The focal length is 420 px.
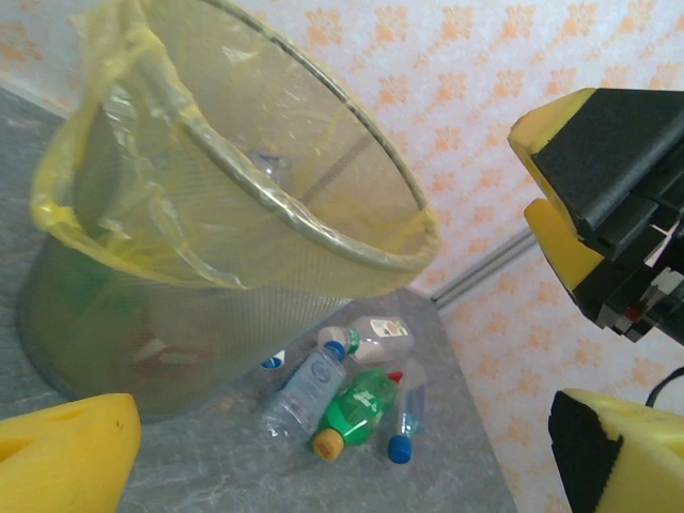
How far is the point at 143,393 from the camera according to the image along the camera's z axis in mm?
332

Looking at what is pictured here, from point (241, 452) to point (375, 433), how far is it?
0.722ft

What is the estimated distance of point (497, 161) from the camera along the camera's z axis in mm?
777

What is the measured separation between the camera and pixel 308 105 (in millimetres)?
412

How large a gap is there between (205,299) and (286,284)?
52 millimetres

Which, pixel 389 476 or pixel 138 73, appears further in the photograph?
pixel 389 476

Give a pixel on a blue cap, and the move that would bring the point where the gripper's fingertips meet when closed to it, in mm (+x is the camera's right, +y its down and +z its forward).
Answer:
(337, 350), offset (-1, 89, 468)

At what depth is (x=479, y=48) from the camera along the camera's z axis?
0.61m

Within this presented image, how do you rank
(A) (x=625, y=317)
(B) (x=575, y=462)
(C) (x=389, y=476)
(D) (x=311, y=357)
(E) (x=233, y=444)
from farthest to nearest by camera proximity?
(C) (x=389, y=476) → (D) (x=311, y=357) → (E) (x=233, y=444) → (A) (x=625, y=317) → (B) (x=575, y=462)

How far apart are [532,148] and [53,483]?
7.21 inches

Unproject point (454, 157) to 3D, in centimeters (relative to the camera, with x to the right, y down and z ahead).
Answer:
(21.1, -17.9, 75.2)

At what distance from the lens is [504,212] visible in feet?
2.88

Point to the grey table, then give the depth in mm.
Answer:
[449, 471], 637 mm

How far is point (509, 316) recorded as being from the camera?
2.996 ft

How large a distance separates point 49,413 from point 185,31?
12.32 inches

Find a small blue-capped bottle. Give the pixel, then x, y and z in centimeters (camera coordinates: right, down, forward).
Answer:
(404, 422), at (9.2, 22.4, 56.9)

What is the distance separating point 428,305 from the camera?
0.96 metres

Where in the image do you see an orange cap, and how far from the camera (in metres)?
(328,445), 0.455 metres

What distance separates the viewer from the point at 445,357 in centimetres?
85.8

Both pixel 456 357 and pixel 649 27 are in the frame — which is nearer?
pixel 649 27

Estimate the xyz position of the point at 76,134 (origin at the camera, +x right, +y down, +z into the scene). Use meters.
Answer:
(-0.159, -0.075, 0.254)
